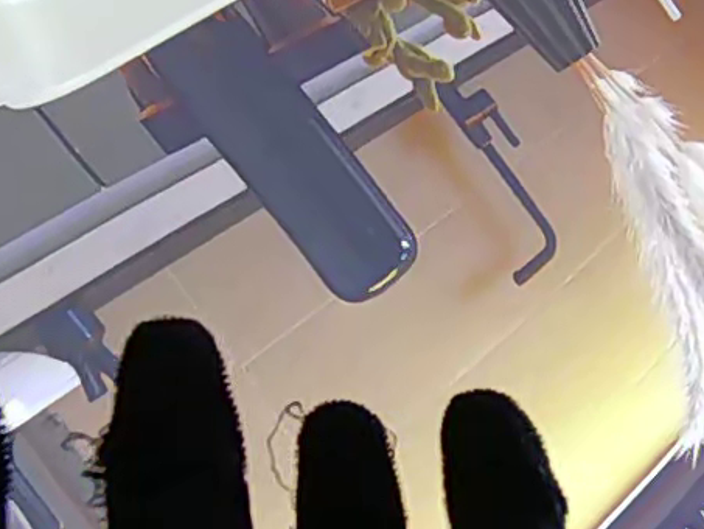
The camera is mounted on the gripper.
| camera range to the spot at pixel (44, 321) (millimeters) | 501 |
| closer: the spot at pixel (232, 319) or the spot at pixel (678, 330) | spot at pixel (232, 319) |
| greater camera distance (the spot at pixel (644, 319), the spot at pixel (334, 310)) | spot at pixel (644, 319) |
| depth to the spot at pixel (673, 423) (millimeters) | 688 |
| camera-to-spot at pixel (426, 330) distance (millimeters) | 607 |
